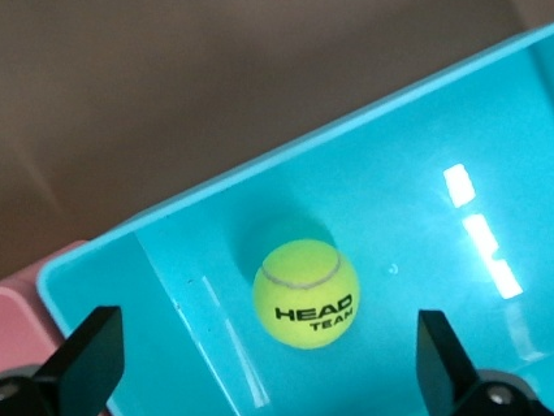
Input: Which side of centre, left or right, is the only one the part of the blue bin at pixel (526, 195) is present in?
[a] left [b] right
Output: b
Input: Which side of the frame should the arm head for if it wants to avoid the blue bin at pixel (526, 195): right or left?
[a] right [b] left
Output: b
